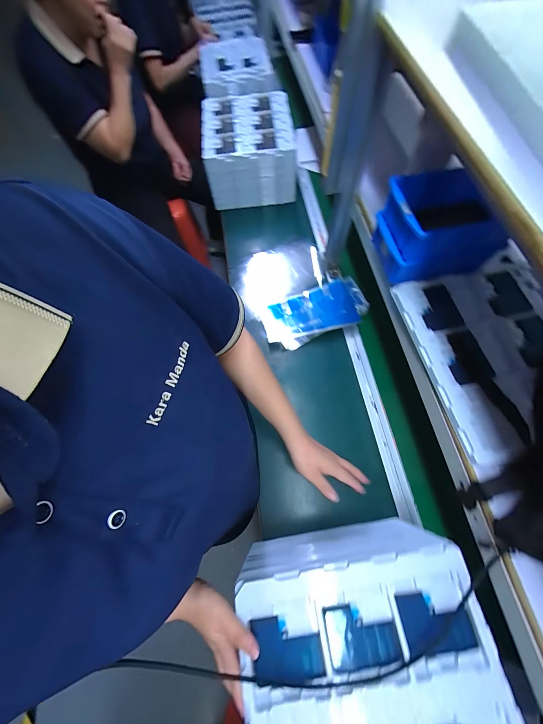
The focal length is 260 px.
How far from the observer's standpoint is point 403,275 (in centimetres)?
47.2

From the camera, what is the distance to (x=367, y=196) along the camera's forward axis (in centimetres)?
65.8

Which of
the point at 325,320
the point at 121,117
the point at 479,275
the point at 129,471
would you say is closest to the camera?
the point at 129,471

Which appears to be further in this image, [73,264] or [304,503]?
[304,503]

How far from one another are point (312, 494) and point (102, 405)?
21.25 inches

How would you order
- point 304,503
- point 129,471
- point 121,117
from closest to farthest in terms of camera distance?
point 129,471
point 304,503
point 121,117

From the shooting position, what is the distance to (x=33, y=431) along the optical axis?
4.94 inches

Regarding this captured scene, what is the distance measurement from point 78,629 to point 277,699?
0.306m

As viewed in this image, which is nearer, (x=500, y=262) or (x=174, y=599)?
(x=174, y=599)

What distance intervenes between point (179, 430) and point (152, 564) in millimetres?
106

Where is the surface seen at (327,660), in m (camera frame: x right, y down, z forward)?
(0.071, 0.381, 0.332)

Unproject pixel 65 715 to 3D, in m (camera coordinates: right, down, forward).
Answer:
(-0.992, 1.703, 1.255)

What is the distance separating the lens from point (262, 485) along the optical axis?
606 millimetres

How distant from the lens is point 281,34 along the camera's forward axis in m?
1.186

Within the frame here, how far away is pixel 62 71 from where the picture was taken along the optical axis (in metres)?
0.847

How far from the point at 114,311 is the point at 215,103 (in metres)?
1.111

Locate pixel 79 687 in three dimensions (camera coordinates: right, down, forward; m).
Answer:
(-0.977, 1.661, 1.329)

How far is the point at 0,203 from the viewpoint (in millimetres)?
144

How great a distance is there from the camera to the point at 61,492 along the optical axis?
0.515 ft

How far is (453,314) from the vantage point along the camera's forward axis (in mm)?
457

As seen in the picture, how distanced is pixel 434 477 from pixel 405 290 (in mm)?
497

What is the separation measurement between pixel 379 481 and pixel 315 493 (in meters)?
0.148

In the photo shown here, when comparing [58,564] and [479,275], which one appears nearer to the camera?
[58,564]
